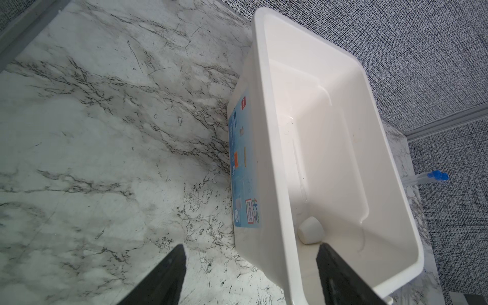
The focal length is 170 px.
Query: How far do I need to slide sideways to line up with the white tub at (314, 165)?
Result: 14.6 cm to the right
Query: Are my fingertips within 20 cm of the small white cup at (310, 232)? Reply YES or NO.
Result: NO
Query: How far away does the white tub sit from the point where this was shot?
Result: 38.3 cm
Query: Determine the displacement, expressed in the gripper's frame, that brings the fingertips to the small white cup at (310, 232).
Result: 11.7 cm to the right / 18.0 cm down / 16.8 cm forward
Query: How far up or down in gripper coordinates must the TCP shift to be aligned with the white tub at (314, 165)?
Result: 10.1 cm down
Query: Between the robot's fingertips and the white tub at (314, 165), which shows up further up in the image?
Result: the white tub at (314, 165)
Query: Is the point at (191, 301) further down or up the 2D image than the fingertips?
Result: down
